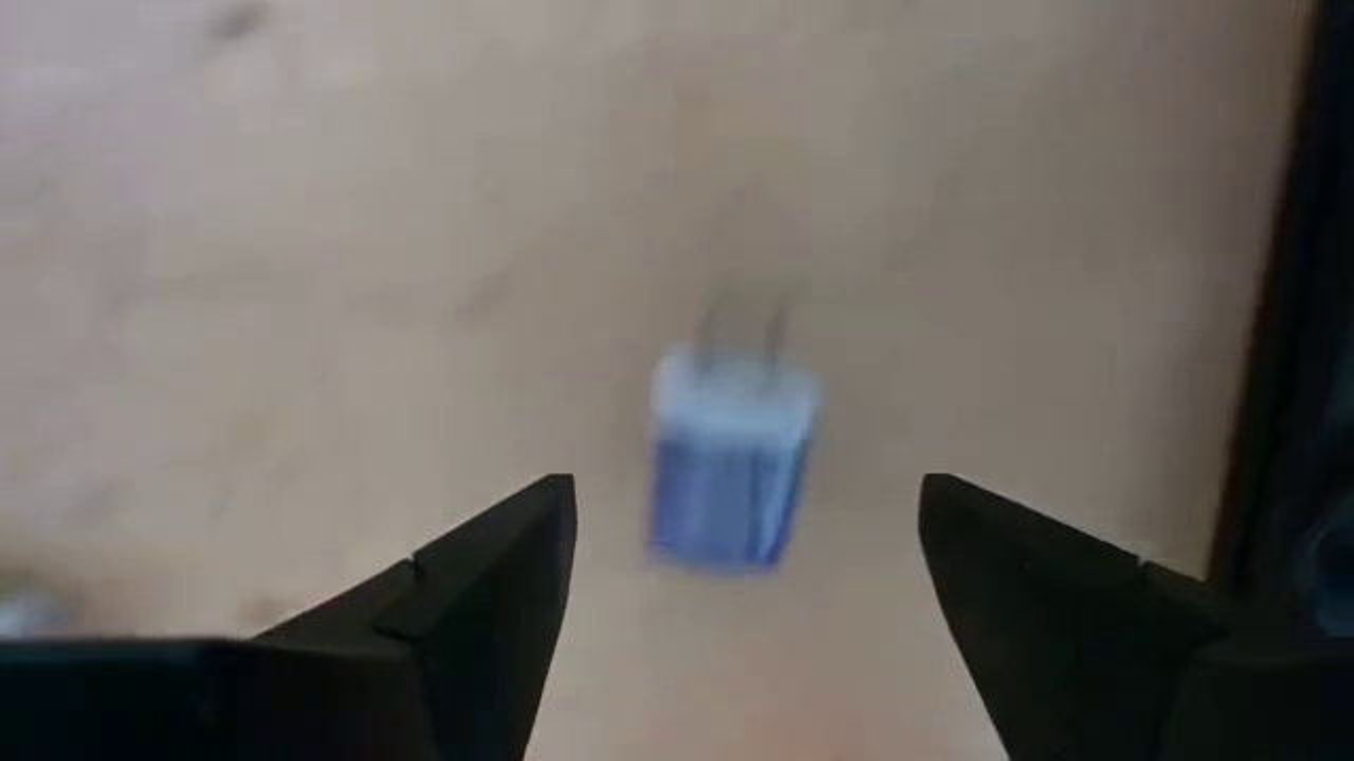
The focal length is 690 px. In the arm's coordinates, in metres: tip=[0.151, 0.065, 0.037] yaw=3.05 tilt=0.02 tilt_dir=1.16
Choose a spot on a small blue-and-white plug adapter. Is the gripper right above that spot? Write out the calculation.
Small blue-and-white plug adapter: at (733, 459)
Where the gripper would land: (739, 455)
Gap right in the image ~ -0.002 m
Gap up in the image ~ -0.001 m
Image right, in the arm's axes = (cos(yaw), sin(yaw)) = (cos(3.05), sin(3.05)) = (-0.996, 0.091)
Image up, in the arm's axes = (-sin(yaw), cos(yaw)) = (-0.091, -0.996)
Move = gap right * image right + gap up * image up = -0.002 * (-0.996, 0.091) + (-0.001) * (-0.091, -0.996) = (0.002, 0.001) m
New position = tip + move = (0.151, 0.065) + (0.002, 0.001) = (0.153, 0.066) m
Distance to move = sqrt(0.002**2 + 0.001**2) = 0.002 m
Lined up (within 0.02 m)? 0.002 < 0.02, so yes
